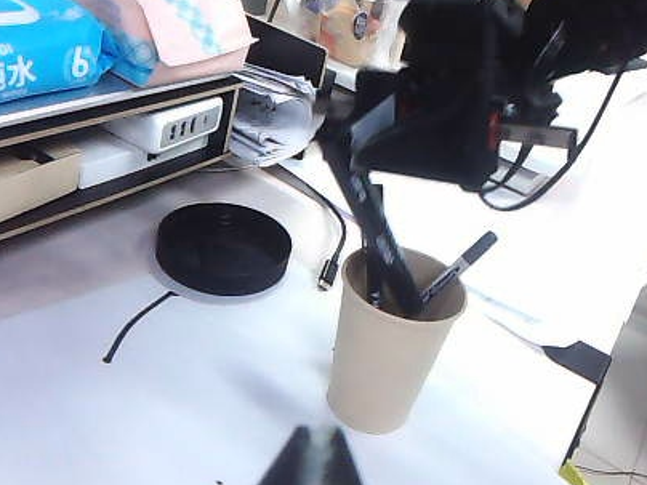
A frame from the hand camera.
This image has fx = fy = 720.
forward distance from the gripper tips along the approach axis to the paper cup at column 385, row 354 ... 230 millimetres
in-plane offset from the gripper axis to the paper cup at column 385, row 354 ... 3 millimetres right, 205 millimetres down
